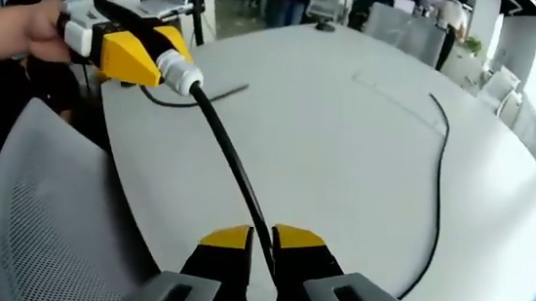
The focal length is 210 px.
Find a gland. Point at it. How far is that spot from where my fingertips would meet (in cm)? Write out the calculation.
Where the fingertips would meet: at (260, 220), depth ≈ 12.5 cm
Gland: at (181, 75), depth ≈ 10.4 cm
Ahead = object depth - fingertip depth = 10.4 - 12.5 = -2.1 cm
Right of the fingertips ≈ -4.3 cm
Down from the fingertips ≈ -8.9 cm
Total distance = sqrt(ahead^2 + right^2 + down^2) = sqrt((-2.1)^2 + (-4.3)^2 + (-8.9)^2) = 10.1 cm
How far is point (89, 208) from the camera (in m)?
0.199
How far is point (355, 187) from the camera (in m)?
0.260
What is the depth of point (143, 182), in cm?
25.9
